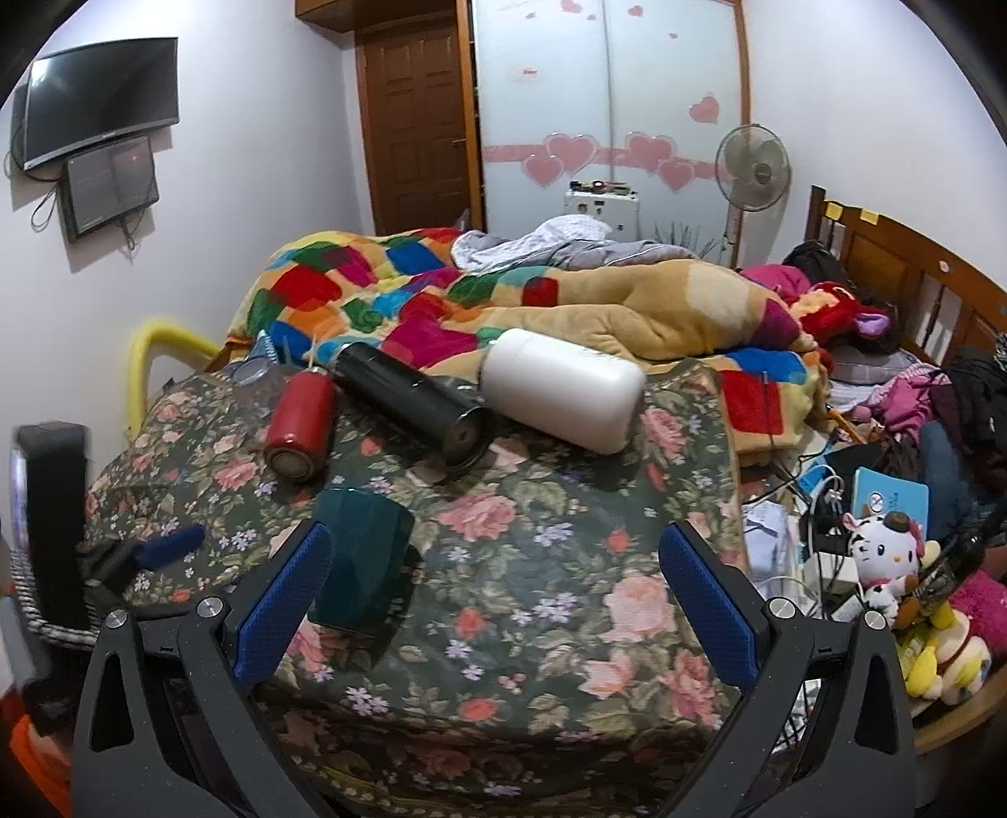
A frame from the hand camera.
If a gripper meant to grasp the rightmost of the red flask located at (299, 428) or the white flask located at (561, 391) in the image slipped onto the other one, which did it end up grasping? The red flask
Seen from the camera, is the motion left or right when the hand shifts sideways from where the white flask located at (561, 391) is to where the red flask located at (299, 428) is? Left
